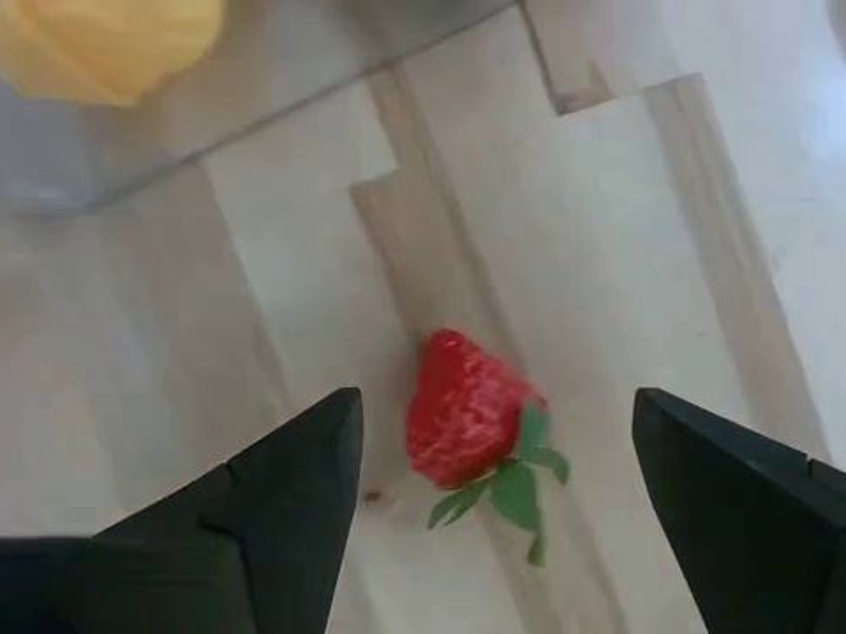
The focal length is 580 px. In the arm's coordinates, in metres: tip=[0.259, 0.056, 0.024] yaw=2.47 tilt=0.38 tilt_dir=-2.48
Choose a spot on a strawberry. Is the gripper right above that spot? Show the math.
Strawberry: at (466, 428)
Going straight down, the gripper lands at: (506, 406)
Offset right in the image ≈ -0.008 m
Offset up in the image ≈ -0.004 m
Image right, in the arm's axes = (cos(yaw), sin(yaw)) = (cos(2.47), sin(2.47)) = (-0.783, 0.622)
Image up, in the arm's axes = (-sin(yaw), cos(yaw)) = (-0.622, -0.783)
Move = offset right · image right + offset up · image up = -0.008 · (-0.783, 0.622) + (-0.004) · (-0.622, -0.783) = (0.009, -0.002) m
New position = tip + move = (0.259, 0.056) + (0.009, -0.002) = (0.268, 0.054) m
Length of the move = √(0.009² + (-0.002)²) = 0.009 m
Lined up (within 0.02 m)? 0.009 < 0.02, so yes
